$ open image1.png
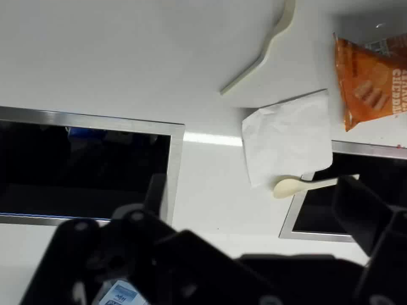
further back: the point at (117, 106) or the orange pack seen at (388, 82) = The point at (117, 106)
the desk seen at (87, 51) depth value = 35.4 cm
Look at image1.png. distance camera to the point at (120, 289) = 52.3 cm
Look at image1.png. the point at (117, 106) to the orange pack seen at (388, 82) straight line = 30.8 cm
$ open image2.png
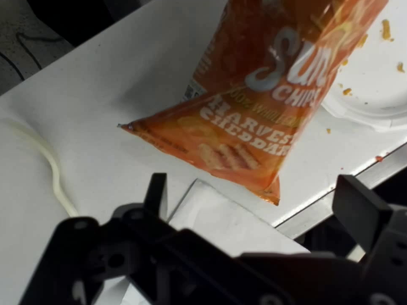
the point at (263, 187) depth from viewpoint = 21.5 cm
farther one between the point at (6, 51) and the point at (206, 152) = The point at (6, 51)
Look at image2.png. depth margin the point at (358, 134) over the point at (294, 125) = 9.0 cm
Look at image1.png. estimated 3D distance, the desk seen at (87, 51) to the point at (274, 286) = 35.0 cm
